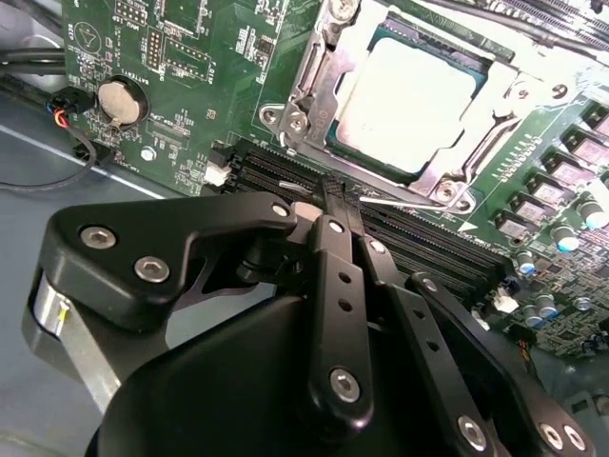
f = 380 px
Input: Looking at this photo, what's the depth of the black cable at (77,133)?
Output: 17.1 centimeters
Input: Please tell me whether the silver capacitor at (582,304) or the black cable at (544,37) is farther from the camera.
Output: the silver capacitor
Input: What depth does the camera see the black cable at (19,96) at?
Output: 20.6 centimeters
